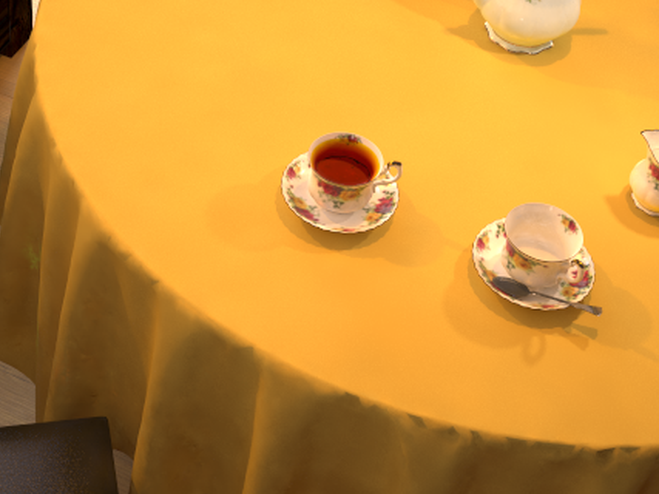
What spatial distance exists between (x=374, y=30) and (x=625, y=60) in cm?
35

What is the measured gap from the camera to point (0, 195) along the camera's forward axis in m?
2.04

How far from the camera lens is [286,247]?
1613mm

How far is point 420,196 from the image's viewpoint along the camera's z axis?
1698 millimetres

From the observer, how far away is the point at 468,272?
1.63 metres

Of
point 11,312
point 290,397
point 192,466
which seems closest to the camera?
point 290,397

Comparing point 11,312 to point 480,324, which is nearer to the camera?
point 480,324

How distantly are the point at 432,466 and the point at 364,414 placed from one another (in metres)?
0.09

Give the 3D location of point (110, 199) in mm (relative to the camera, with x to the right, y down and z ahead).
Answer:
(-262, -56, 1627)

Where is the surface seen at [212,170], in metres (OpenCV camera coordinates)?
(-0.14, -0.09, 1.68)

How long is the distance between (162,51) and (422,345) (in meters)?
0.56

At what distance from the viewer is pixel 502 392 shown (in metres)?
1.52

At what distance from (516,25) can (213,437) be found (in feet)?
2.23

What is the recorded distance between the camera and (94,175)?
5.42ft

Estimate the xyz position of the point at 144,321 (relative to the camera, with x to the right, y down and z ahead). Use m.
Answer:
(-0.22, 0.09, 1.63)

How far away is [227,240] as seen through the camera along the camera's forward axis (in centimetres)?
161

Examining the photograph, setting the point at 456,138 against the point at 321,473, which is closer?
the point at 321,473

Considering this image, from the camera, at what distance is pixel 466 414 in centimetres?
149

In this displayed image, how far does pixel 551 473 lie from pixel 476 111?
0.52 metres

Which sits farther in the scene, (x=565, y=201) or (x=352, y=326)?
(x=565, y=201)

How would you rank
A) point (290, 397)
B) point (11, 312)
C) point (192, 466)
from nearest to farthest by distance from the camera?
1. point (290, 397)
2. point (192, 466)
3. point (11, 312)

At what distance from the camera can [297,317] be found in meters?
1.55

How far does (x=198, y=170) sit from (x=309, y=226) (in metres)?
0.16
